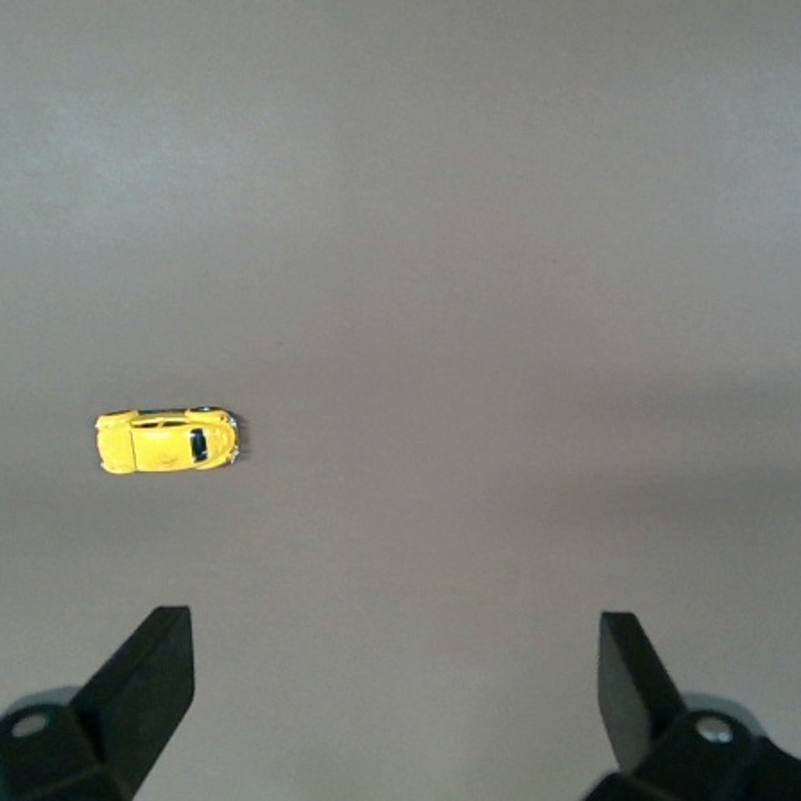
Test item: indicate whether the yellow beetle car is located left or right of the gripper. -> Left.
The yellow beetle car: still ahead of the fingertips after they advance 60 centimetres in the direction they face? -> No.
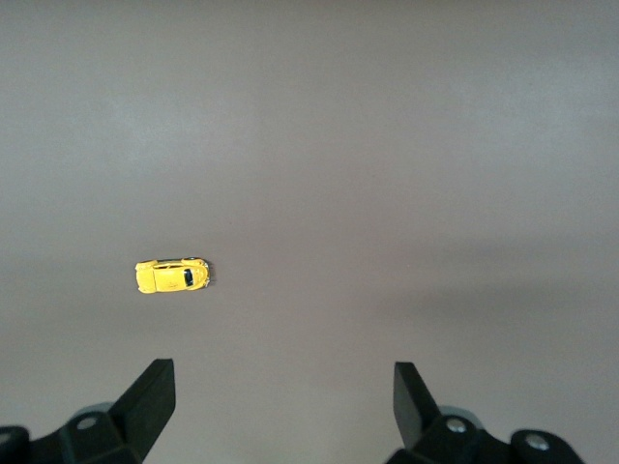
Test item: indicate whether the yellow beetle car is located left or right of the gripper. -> Left.
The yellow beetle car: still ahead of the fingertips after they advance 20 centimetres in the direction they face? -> Yes.
